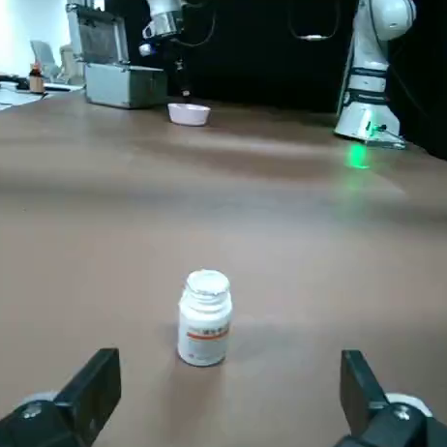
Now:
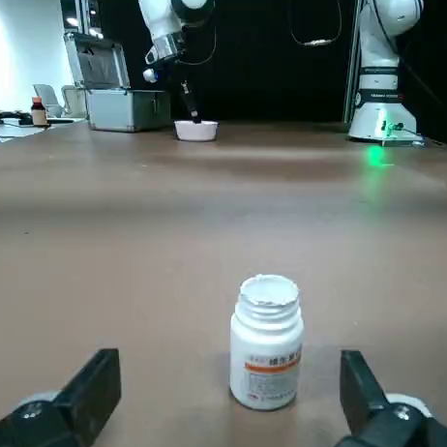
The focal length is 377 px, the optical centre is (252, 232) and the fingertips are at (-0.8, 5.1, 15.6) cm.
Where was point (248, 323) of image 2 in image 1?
[190, 305]
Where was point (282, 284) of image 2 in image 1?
[217, 279]
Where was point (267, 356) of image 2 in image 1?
[202, 328]
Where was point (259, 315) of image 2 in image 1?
[198, 300]
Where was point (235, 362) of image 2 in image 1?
[181, 331]
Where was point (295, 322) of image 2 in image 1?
[224, 306]
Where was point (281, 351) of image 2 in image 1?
[211, 326]
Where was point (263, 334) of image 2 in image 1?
[200, 313]
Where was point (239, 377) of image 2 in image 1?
[183, 342]
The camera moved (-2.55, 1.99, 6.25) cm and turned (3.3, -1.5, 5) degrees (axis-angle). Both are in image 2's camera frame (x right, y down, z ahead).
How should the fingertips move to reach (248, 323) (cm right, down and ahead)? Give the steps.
In image 1: (190, 305)
Lens distortion: small
With the camera's turn undone = (190, 305) rotated by (-3.3, 1.5, -5) degrees = (207, 332)
Parallax in x = 207 - 248 = -41 px
Pixels from centre = 207 - 252 = -45 px
Depth = (focal length * move right - pixels from centre * move ahead) / parallax = (377 * (-2.55) - (-45) * 6.25) / (-41) = (-961.35 - (-281.25)) / (-41) = -680.1 / (-41) = 16.6 cm
Right of the camera = (x - centre x) * depth / focal length = (248 - 252) * 16.6 / 377 = -0.2 cm
Down from the camera = (y - centre y) * depth / focal length = (323 - 232) * 16.6 / 377 = 4.0 cm
From the fingertips = (right, down, depth) - fingertips = (-0.2, 4.0, 16.6) - (-0.8, 5.1, 15.6) = (0.6, -1.1, 1.0) cm
Would the fingertips close on that exact spot? maybe
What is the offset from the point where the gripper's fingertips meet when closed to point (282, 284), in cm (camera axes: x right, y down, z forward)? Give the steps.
In image 1: (217, 279)
Lens distortion: small
With the camera's turn undone = (217, 279) rotated by (-3.3, 1.5, -5) degrees = (232, 304)
Parallax in x = 232 - 282 = -50 px
Pixels from centre = 232 - 252 = -20 px
Depth = (focal length * move right - pixels from centre * move ahead) / parallax = (377 * (-2.55) - (-20) * 6.25) / (-50) = (-961.35 - (-125)) / (-50) = -836.35 / (-50) = 16.7 cm
Right of the camera = (x - centre x) * depth / focal length = (282 - 252) * 16.7 / 377 = 1.3 cm
Down from the camera = (y - centre y) * depth / focal length = (284 - 232) * 16.7 / 377 = 2.3 cm
From the fingertips = (right, down, depth) - fingertips = (1.3, 2.3, 16.7) - (-0.8, 5.1, 15.6) = (2.1, -2.8, 1.1) cm
Would the fingertips close on that exact spot? no
